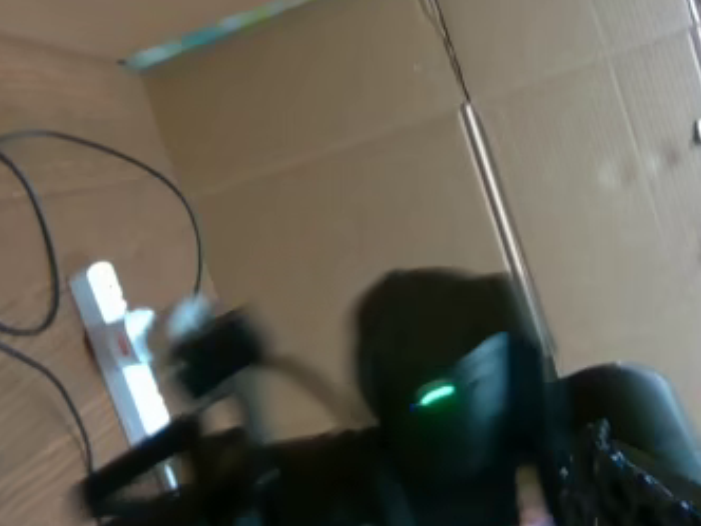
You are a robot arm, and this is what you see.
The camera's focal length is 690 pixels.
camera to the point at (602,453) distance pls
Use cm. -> 9.8 cm from the camera.
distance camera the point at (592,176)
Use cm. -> Estimated at 99.6 cm.
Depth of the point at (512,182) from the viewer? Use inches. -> The camera is 39.6 in from the point at (512,182).
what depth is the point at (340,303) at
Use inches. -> 41.9 in or so.
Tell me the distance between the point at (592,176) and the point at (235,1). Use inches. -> Somewhere around 21.3 in.
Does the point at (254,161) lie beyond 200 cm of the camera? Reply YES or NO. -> NO
